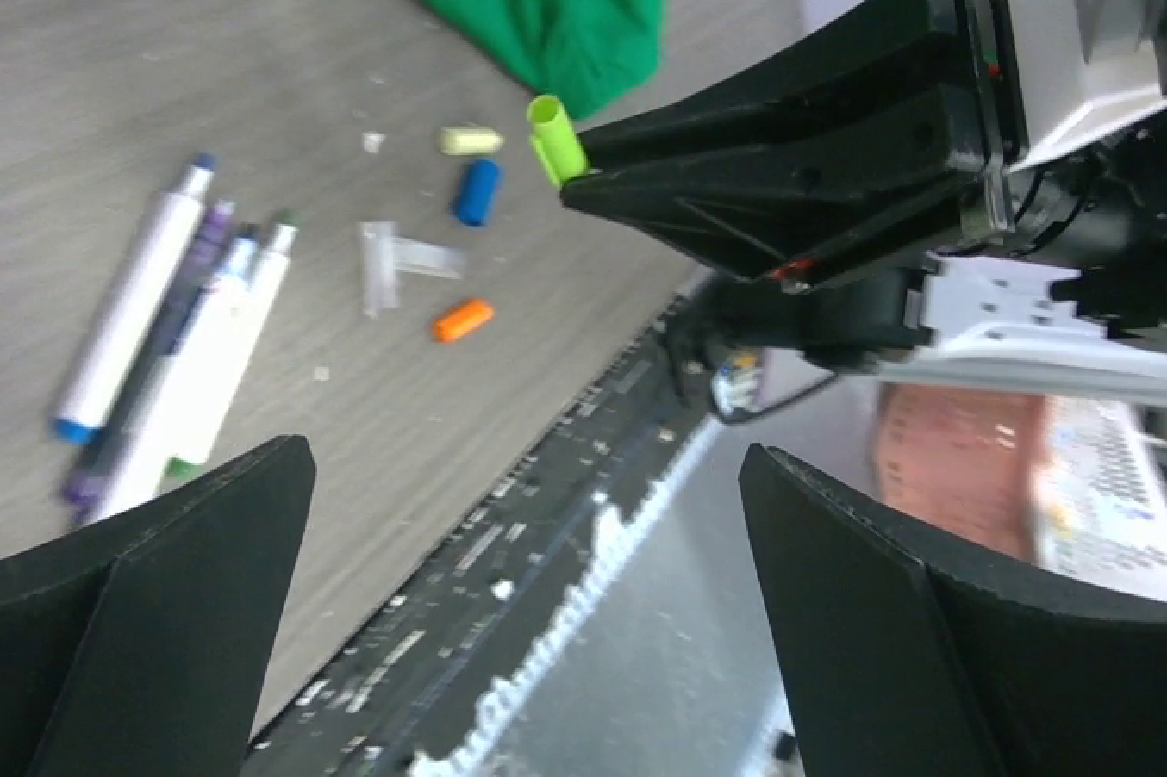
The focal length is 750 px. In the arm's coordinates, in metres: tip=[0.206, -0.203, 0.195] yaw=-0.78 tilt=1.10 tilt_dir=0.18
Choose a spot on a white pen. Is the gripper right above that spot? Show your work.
White pen: pixel (221, 385)
Where the gripper would land: (167, 403)
Gap right in the image ≈ 0.022 m
Gap up in the image ≈ 0.005 m
Image right, in the arm's axes = (cos(yaw), sin(yaw)) = (cos(-0.78), sin(-0.78)) = (0.711, -0.703)
Image up, in the arm's axes = (-sin(yaw), cos(yaw)) = (0.703, 0.711)
Move = gap right × image right + gap up × image up = 0.022 × (0.711, -0.703) + 0.005 × (0.703, 0.711) = (0.019, -0.012) m
New position = tip + move = (0.206, -0.203) + (0.019, -0.012) = (0.225, -0.215) m
Length of the move = √(0.019² + (-0.012)²) = 0.022 m
Lined up (within 0.02 m)? 0.022 ≥ 0.02, so no
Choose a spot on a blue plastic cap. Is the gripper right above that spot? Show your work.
Blue plastic cap: pixel (74, 433)
Where the gripper would land: (167, 403)
Gap right in the image ≈ -0.029 m
Gap up in the image ≈ -0.008 m
Image right, in the arm's axes = (cos(yaw), sin(yaw)) = (cos(-0.78), sin(-0.78)) = (0.711, -0.703)
Image up, in the arm's axes = (-sin(yaw), cos(yaw)) = (0.703, 0.711)
Move = gap right × image right + gap up × image up = -0.029 × (0.711, -0.703) + (-0.008) × (0.703, 0.711) = (-0.026, 0.015) m
New position = tip + move = (0.206, -0.203) + (-0.026, 0.015) = (0.180, -0.188) m
Length of the move = √((-0.026)² + 0.015²) = 0.030 m
Lined up (within 0.02 m)? 0.030 ≥ 0.02, so no
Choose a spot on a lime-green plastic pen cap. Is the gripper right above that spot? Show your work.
Lime-green plastic pen cap: pixel (557, 143)
Where the gripper would land: (167, 403)
Gap right in the image ≈ 0.070 m
Gap up in the image ≈ 0.083 m
Image right, in the arm's axes = (cos(yaw), sin(yaw)) = (cos(-0.78), sin(-0.78)) = (0.711, -0.703)
Image up, in the arm's axes = (-sin(yaw), cos(yaw)) = (0.703, 0.711)
Move = gap right × image right + gap up × image up = 0.070 × (0.711, -0.703) + 0.083 × (0.703, 0.711) = (0.108, 0.010) m
New position = tip + move = (0.206, -0.203) + (0.108, 0.010) = (0.314, -0.193) m
Length of the move = √(0.108² + 0.010²) = 0.108 m
Lined up (within 0.02 m)? 0.108 ≥ 0.02, so no
